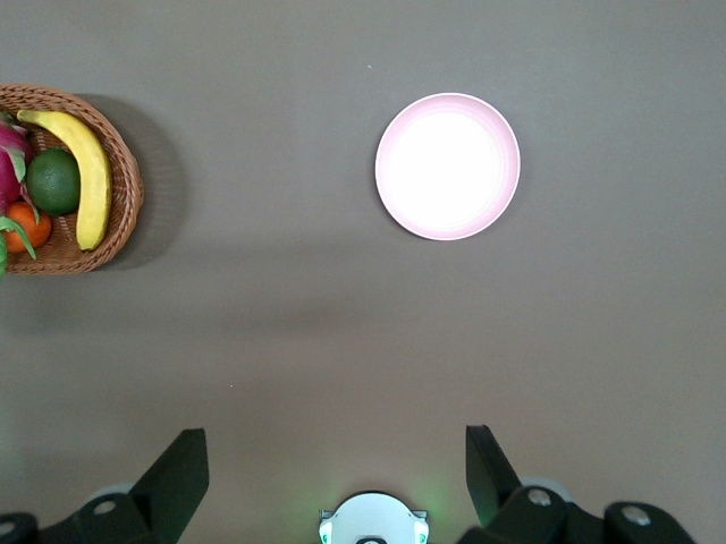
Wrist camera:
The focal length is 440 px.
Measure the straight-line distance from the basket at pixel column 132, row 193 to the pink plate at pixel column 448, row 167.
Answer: 426 millimeters
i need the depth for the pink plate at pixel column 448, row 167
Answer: 611 millimeters
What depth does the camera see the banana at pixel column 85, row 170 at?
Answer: 572 millimeters
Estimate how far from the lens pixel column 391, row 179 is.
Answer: 615 millimeters
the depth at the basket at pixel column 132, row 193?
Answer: 573 millimeters
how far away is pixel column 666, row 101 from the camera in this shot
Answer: 587 millimeters
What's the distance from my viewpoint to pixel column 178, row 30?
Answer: 593 millimeters
